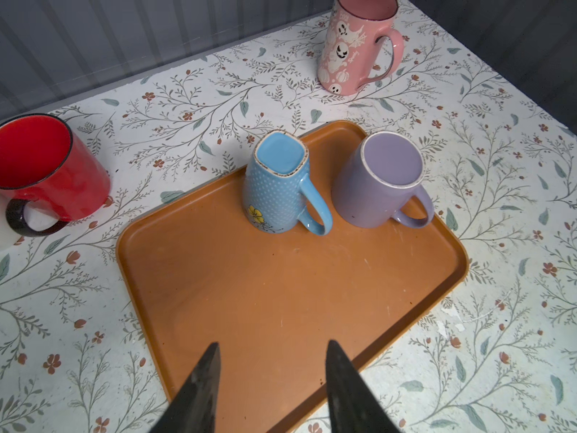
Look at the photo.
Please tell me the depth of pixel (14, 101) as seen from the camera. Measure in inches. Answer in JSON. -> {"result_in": 13.7}
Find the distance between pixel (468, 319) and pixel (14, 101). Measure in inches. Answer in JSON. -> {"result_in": 27.7}
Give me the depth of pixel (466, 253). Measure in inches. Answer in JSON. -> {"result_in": 13.0}
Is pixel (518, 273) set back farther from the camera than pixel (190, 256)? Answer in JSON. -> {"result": true}
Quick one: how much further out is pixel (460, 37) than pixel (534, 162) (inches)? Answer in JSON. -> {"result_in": 5.8}
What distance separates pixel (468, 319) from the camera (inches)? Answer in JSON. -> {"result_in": 12.3}
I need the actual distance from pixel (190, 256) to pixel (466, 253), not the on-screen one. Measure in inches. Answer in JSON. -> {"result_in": 13.8}
